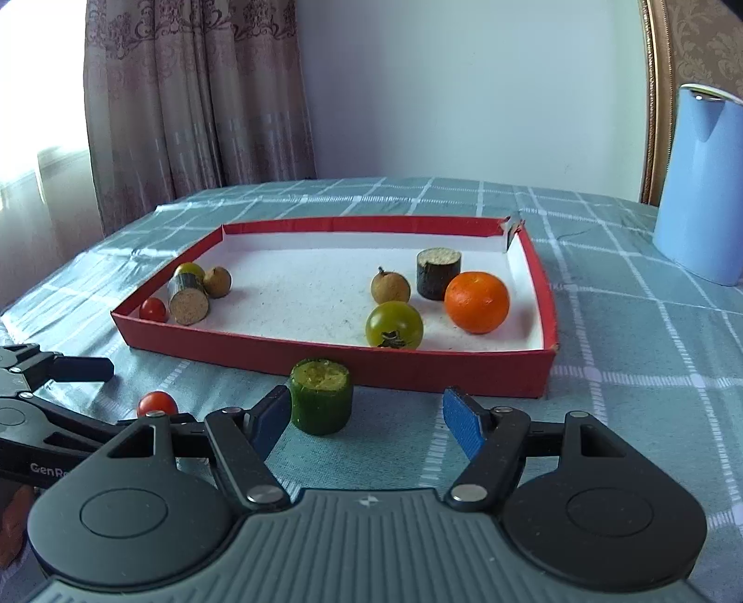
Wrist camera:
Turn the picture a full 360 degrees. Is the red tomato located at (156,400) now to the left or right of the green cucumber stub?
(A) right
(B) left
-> B
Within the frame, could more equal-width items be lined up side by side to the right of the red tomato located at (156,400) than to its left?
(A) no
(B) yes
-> B
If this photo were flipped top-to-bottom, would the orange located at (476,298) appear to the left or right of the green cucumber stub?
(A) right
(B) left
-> A
